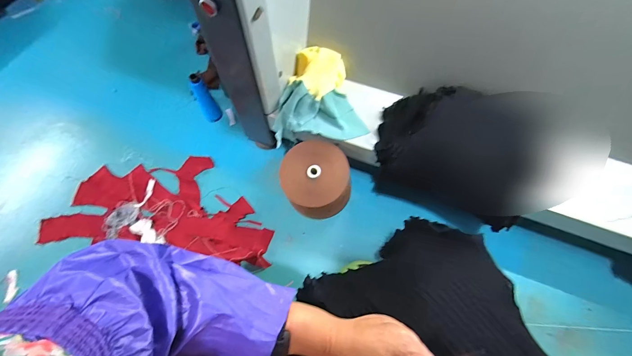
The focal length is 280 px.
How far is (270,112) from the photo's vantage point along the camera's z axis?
723mm

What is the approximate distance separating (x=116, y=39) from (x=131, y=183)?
0.718m

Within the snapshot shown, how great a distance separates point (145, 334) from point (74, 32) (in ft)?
4.775

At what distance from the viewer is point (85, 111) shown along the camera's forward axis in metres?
0.968

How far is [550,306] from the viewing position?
0.737 meters

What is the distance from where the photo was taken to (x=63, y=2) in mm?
1202

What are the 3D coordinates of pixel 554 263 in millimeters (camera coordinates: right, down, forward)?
(747, 269, 884)

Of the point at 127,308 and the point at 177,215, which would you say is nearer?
the point at 127,308

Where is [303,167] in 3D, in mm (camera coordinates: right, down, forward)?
(-31, -25, 676)

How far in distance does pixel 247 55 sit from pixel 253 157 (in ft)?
1.164

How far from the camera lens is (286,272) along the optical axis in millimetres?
754

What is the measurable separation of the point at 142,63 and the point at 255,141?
2.212 ft

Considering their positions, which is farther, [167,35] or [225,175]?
[167,35]

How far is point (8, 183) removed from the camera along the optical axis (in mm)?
864

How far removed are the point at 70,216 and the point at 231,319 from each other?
849mm

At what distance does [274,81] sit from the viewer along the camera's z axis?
645mm

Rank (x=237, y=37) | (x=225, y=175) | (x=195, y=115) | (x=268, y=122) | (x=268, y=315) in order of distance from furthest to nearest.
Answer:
1. (x=195, y=115)
2. (x=225, y=175)
3. (x=268, y=122)
4. (x=237, y=37)
5. (x=268, y=315)

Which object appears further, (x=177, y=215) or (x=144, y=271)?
(x=177, y=215)

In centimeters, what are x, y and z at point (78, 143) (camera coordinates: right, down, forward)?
(-79.0, -11.3, 93.9)

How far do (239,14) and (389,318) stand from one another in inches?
20.27

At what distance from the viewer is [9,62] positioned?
107.6 centimetres

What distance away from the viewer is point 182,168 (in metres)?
0.871

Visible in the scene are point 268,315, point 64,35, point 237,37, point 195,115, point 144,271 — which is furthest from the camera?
point 64,35
